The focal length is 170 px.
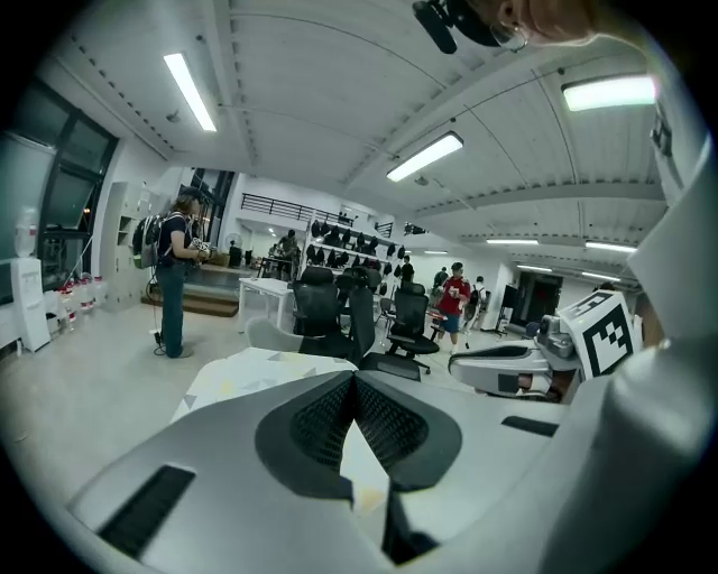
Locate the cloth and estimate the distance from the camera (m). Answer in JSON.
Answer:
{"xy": [248, 376], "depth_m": 0.502}

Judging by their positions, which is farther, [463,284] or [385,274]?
[385,274]

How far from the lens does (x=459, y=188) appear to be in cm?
247.2

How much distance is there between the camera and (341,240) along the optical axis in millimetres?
3048

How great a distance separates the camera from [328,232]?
9.621 feet

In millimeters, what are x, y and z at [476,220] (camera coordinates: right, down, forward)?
(2852, -1596, 3387)

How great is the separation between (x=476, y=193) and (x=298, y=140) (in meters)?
3.07

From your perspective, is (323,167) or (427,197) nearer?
(323,167)

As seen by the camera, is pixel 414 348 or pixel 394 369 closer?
pixel 394 369

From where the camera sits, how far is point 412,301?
7.447 ft

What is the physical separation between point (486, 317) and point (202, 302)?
295.28 inches

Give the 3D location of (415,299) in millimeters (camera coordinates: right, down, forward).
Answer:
(824, 179, 2275)

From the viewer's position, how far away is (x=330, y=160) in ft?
8.20

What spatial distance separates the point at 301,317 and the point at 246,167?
3371 mm

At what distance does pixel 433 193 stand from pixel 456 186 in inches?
20.94

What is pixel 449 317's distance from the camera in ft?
9.11

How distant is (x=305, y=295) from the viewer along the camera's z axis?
5.638ft

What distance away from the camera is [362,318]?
3.816 feet
